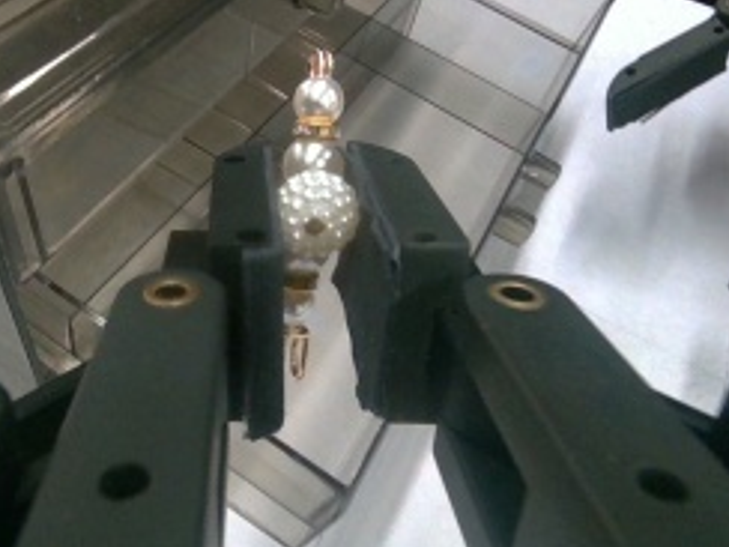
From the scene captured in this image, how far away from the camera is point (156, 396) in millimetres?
61

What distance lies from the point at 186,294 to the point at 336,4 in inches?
4.44

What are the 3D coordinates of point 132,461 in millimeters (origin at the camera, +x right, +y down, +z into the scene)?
(-20, 16, 54)

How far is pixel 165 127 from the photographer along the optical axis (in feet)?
0.434

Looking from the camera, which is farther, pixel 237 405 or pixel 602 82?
pixel 602 82

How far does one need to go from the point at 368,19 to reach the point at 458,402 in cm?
18.3

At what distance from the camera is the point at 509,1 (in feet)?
0.925

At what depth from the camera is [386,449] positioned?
0.189 m

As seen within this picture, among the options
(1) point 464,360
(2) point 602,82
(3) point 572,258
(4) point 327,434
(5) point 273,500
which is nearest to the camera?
(1) point 464,360

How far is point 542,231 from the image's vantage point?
10.03 inches

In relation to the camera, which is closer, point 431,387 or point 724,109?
point 431,387

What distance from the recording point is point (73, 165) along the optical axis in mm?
105

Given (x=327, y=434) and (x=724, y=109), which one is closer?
(x=327, y=434)

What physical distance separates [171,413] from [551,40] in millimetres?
263

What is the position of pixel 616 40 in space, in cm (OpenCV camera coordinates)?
(12.6, -11.9, 35.1)

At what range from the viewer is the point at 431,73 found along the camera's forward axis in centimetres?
29.7

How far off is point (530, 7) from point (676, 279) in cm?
12.3

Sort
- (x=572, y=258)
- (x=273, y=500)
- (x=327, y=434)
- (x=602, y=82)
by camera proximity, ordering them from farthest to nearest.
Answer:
(x=602, y=82) > (x=572, y=258) > (x=327, y=434) > (x=273, y=500)

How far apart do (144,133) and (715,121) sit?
0.955 ft

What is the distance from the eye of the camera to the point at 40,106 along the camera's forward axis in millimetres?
94

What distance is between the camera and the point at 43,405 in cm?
7.2

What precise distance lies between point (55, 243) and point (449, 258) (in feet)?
0.232

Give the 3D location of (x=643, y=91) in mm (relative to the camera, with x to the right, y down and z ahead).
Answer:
(89, -60, 226)
